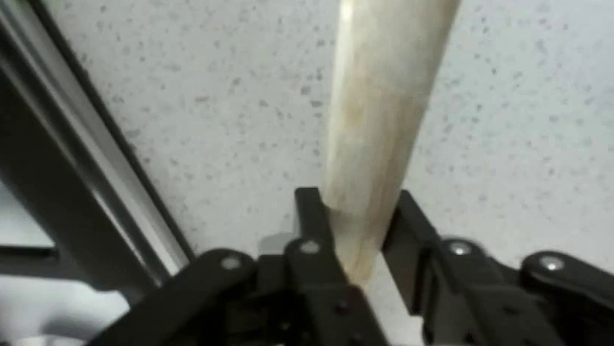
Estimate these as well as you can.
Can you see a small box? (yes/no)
no
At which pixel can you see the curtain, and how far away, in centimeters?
curtain not found
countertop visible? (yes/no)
yes
